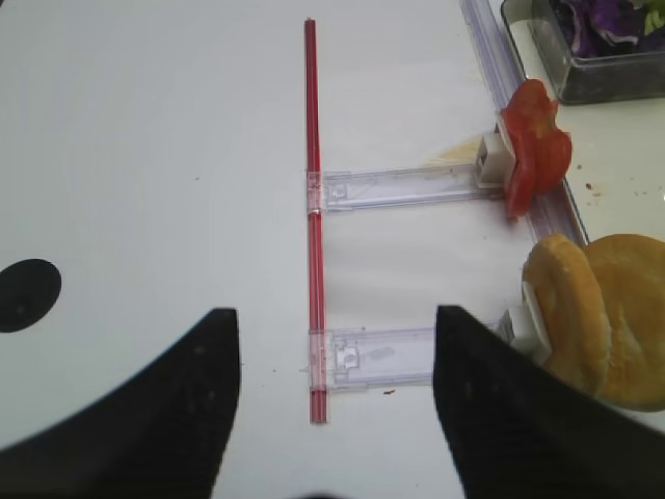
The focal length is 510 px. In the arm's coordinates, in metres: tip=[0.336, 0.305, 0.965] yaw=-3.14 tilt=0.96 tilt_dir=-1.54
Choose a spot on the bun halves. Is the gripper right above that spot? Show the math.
Bun halves: pixel (594, 317)
Going straight down, the gripper lands at: (349, 474)
Error right in the picture ≈ 0.116 m
Error up in the picture ≈ 0.051 m
Picture right, in the arm's axes = (cos(yaw), sin(yaw)) = (cos(-3.14), sin(-3.14)) = (-1.000, -0.002)
Picture up, in the arm's axes = (-sin(yaw), cos(yaw)) = (0.002, -1.000)
Move = error right × picture right + error up × picture up = 0.116 × (-1.000, -0.002) + 0.051 × (0.002, -1.000) = (-0.116, -0.051) m
Target = tip + move = (0.336, 0.305) + (-0.116, -0.051) = (0.220, 0.254) m
Length of the move = √((-0.116)² + (-0.051)²) = 0.127 m
Lined up (within 0.02 m)? 0.127 ≥ 0.02, so no
